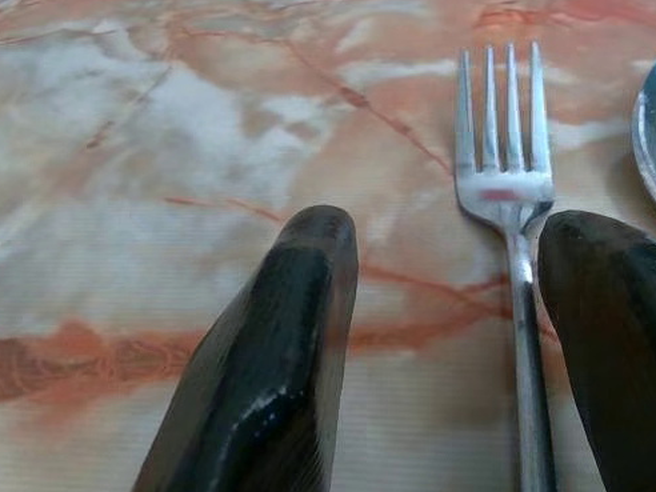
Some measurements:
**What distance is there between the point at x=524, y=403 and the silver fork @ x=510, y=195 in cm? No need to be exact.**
5

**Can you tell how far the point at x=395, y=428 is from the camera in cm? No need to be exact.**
10

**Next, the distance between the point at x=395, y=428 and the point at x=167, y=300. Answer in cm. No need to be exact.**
6

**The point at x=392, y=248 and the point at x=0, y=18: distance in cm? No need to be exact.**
21

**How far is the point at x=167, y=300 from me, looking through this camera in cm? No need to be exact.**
12

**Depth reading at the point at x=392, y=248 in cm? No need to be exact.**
12

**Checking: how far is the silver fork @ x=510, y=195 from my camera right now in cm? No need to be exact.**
12

